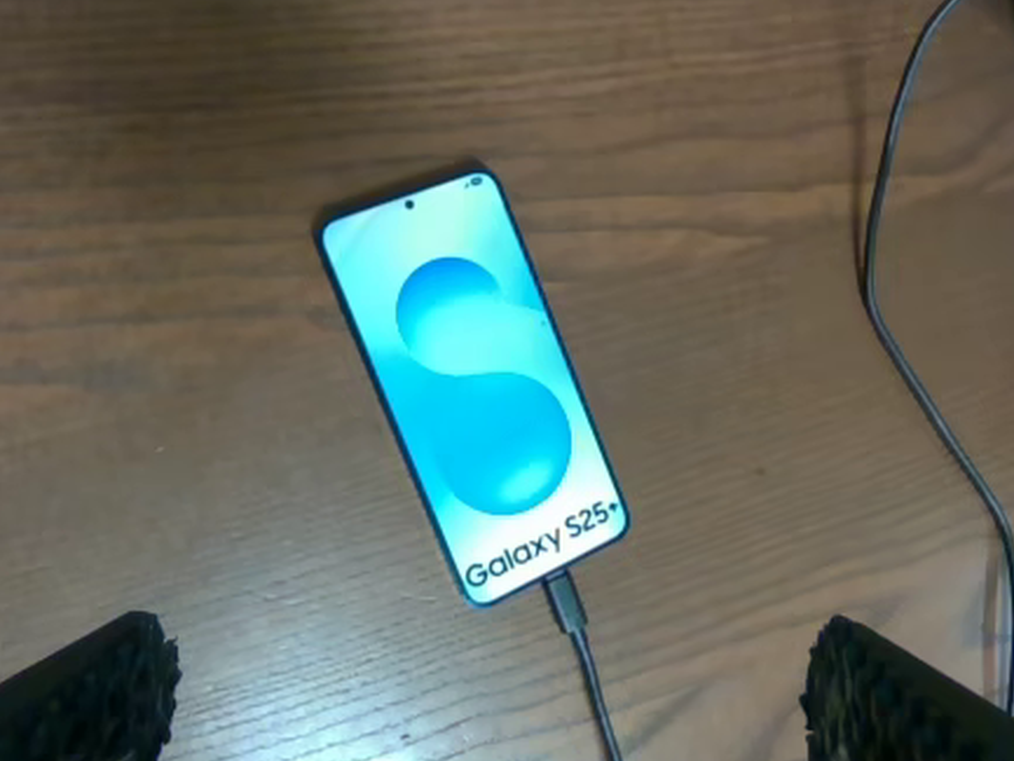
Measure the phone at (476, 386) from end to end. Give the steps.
Actual size ~ 15.7 cm
Edge pixels: (400, 191), (550, 573)
Size in pixels = sqrt((550 - 400)**2 + (573 - 191)**2) = 410 px
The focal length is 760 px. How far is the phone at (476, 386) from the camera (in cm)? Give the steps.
Depth = focal length * actual size / size in pixels = 760 * 15.7 / 410 = 29.1 cm
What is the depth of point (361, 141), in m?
0.289
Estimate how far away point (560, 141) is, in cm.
31.6
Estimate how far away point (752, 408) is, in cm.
34.0
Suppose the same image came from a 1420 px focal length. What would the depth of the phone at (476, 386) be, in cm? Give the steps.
Depth = focal length * actual size / size in pixels = 1420 * 15.7 / 410 = 54.4 cm
